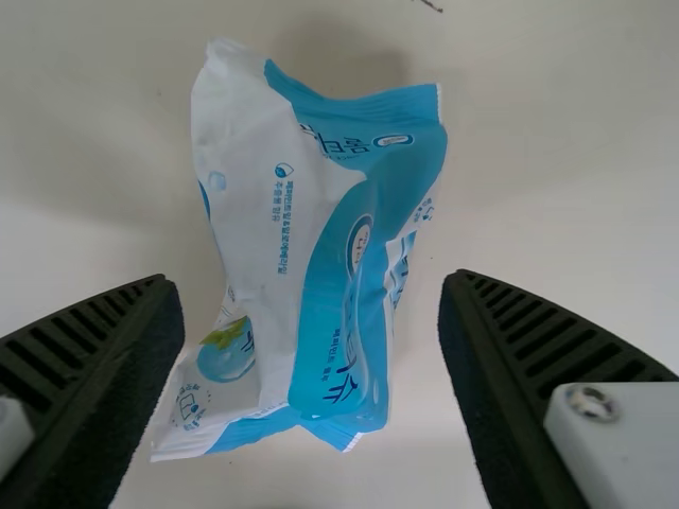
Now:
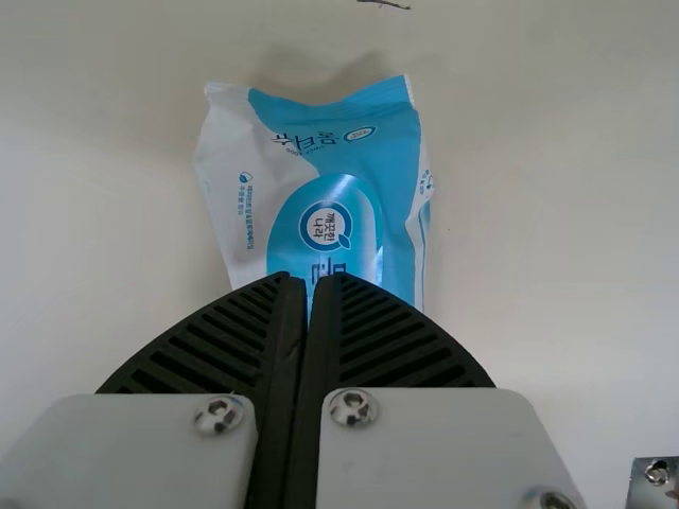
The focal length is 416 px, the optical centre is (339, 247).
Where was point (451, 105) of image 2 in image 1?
[465, 129]
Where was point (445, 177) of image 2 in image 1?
[442, 207]
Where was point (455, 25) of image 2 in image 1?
[487, 44]
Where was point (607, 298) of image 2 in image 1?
hidden
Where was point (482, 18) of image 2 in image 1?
[515, 43]
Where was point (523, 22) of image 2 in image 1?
[552, 60]
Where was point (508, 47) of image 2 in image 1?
[533, 81]
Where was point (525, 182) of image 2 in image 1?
[519, 227]
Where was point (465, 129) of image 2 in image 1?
[473, 159]
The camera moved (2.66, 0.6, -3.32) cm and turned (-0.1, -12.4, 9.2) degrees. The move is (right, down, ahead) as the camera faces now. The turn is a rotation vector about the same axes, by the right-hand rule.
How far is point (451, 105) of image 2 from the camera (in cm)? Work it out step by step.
Same point in image 1: (465, 129)
Lens distortion: small
Corrected for the turn = (465, 129) rotated by (0.1, 12.4, -9.2) degrees = (548, 89)
Parallax in x = 548 − 451 = 97 px
Pixels from centre = 548 − 339 = 209 px
Depth = (focal length × move right − pixels from centre × move ahead) ÷ parallax = (416 × 2.66 − 209 × (-3.32)) ÷ 97 = (1106.56 − (-693.88)) ÷ 97 = 1800.44 ÷ 97 = 18.6 cm
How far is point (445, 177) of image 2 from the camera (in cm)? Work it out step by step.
Same point in image 1: (442, 207)
Lens distortion: small
Corrected for the turn = (442, 207) rotated by (0.1, 12.4, -9.2) degrees = (536, 178)
Parallax in x = 536 − 445 = 91 px
Pixels from centre = 536 − 339 = 197 px
Depth = (focal length × move right − pixels from centre × move ahead) ÷ parallax = (416 × 2.66 − 197 × (-3.32)) ÷ 91 = (1106.56 − (-654.04)) ÷ 91 = 1760.6 ÷ 91 = 19.3 cm
